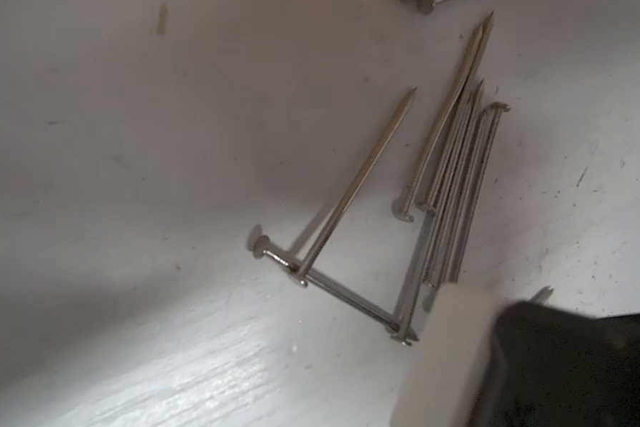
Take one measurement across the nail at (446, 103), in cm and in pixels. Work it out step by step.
True size ≈ 7.3 cm
Endpoints: (400, 219), (477, 26)
Apparent size = sqrt((477 - 400)^2 + (219 - 26)^2) = 208 px
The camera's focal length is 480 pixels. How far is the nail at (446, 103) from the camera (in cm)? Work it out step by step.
Distance = focal length * true size / apparent size = 480 * 7.3 / 208 = 16.8 cm
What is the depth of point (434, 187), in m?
0.172
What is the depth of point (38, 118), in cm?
11.3
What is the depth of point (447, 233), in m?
0.178
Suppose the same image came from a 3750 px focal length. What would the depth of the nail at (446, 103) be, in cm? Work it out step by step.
Distance = focal length * true size / apparent size = 3750 * 7.3 / 208 = 131.6 cm
